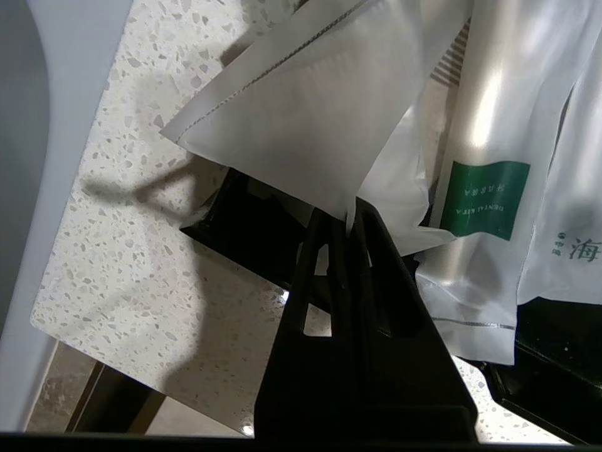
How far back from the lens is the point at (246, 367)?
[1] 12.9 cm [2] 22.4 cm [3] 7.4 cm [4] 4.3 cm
[2]
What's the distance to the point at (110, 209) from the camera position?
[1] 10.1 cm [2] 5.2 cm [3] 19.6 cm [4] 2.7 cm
[3]
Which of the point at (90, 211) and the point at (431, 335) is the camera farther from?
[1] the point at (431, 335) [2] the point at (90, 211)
[2]
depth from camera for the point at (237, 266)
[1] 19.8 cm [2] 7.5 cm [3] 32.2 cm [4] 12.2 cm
[1]
